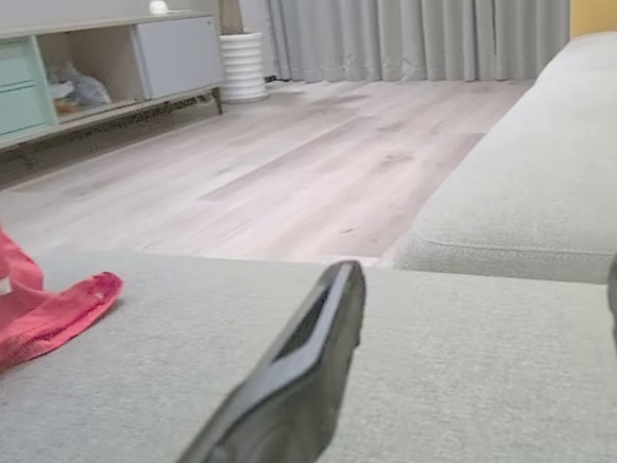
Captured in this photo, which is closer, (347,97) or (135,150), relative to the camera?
(135,150)

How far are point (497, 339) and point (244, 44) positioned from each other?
3.309m

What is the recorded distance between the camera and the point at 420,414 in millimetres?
300

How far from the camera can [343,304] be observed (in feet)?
0.320

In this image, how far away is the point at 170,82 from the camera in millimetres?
2938

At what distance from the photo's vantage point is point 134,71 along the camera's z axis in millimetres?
2839

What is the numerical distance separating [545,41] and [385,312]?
3.470m

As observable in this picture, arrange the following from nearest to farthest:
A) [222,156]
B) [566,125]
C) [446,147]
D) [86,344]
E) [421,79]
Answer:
[86,344], [566,125], [446,147], [222,156], [421,79]

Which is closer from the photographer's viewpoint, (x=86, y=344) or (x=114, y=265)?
(x=86, y=344)

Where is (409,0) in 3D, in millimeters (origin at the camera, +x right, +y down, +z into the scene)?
(604, -1415, 3686)

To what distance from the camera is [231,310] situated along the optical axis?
17.91 inches

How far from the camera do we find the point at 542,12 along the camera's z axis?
3.337 metres

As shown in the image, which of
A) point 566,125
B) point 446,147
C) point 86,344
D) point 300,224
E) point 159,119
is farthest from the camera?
point 159,119

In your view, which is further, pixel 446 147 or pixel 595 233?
pixel 446 147

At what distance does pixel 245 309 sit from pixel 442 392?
0.184m

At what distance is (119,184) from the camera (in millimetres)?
2272

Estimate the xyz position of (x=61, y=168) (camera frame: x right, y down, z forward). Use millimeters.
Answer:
(-891, -236, 2588)

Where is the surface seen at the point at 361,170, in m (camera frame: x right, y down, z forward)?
(0.179, -0.204, 2.084)

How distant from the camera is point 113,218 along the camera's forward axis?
76.80 inches

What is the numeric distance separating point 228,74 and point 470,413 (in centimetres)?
334.5

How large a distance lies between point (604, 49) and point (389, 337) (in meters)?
1.806

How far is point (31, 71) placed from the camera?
94.83 inches

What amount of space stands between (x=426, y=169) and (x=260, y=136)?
38.10 inches
